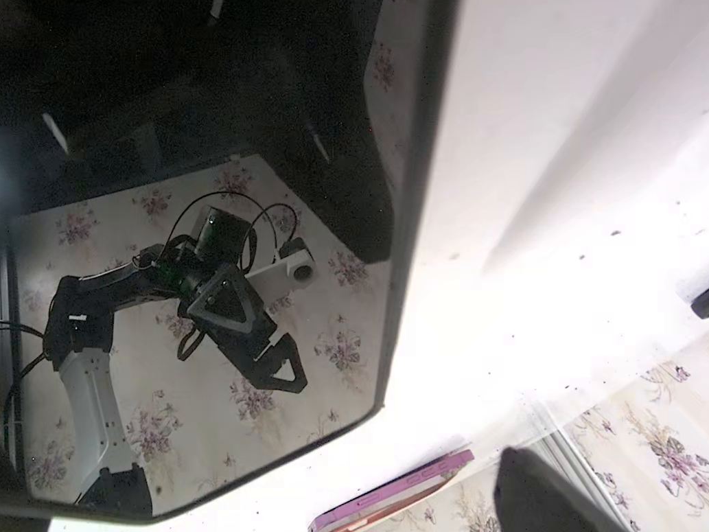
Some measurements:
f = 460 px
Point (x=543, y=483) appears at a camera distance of 9.1cm.
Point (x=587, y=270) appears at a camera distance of 15.6cm.
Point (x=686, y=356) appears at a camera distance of 75.7cm.
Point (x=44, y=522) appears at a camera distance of 8.8cm.
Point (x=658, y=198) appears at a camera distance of 12.6cm.
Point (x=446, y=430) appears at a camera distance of 30.7cm.
